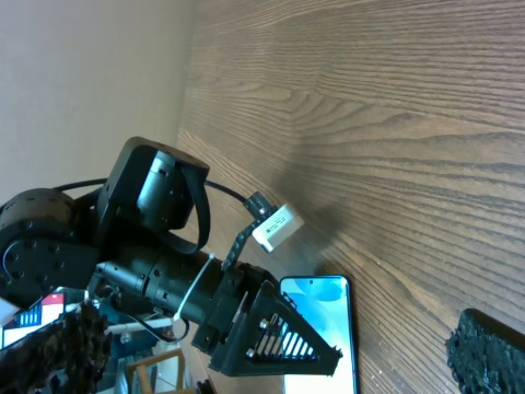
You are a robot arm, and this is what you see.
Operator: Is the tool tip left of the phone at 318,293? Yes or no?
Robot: Yes
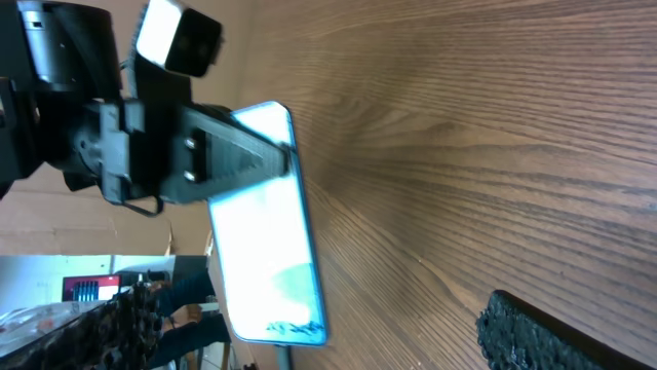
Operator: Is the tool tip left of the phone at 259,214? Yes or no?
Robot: No
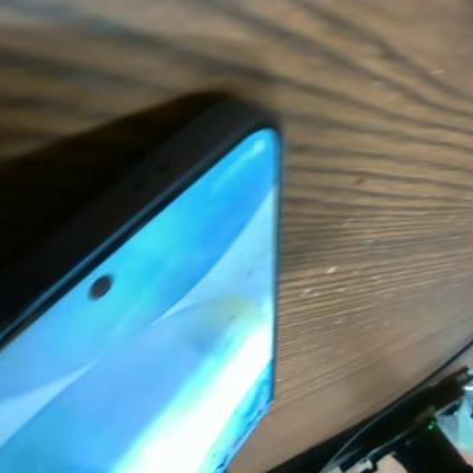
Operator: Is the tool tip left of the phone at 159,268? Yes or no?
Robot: No
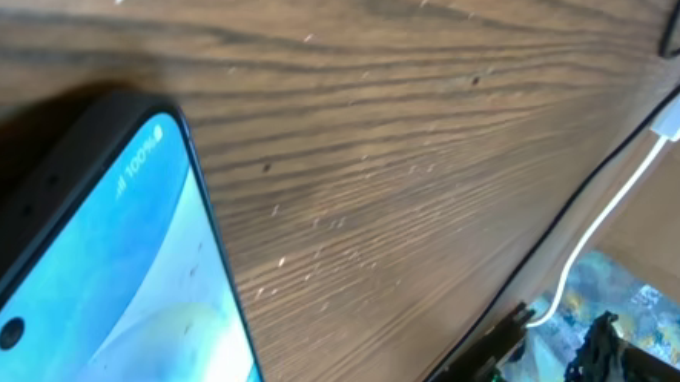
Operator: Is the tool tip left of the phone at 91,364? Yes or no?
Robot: No
